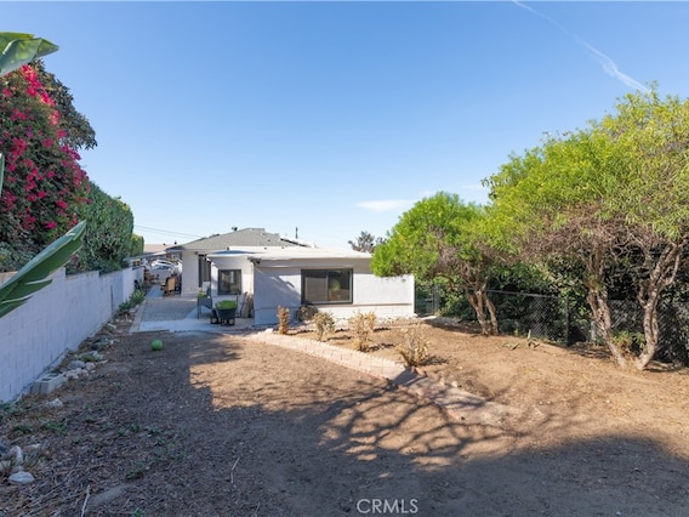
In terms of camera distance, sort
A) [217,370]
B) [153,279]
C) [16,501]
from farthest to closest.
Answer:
1. [153,279]
2. [217,370]
3. [16,501]

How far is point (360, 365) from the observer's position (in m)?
7.31

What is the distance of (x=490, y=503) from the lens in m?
2.98

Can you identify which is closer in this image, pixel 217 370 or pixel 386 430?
pixel 386 430

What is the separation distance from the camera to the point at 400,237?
9.40 m

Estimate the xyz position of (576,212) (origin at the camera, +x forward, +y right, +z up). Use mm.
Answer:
(5921, 3588, 703)

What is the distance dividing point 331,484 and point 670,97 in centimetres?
684

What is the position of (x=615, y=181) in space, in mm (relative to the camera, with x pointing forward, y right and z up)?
(5430, 3826, 1088)

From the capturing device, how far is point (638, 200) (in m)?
5.27

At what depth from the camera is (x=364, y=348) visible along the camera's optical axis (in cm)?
865

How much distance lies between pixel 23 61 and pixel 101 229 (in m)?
11.1

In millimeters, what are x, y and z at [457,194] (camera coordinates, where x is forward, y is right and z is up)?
(9507, 2841, 1602)

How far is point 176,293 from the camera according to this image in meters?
21.8

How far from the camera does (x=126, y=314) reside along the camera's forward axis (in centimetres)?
1364

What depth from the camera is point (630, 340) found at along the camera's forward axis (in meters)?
7.63

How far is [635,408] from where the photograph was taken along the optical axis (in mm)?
5251

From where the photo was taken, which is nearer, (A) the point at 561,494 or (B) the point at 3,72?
(B) the point at 3,72

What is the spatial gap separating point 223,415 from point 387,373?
3110mm

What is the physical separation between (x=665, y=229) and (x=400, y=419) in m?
4.23

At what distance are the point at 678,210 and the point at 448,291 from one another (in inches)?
375

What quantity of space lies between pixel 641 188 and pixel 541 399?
3.25 meters

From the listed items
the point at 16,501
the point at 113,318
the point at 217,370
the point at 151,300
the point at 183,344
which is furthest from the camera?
the point at 151,300

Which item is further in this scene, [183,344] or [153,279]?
[153,279]
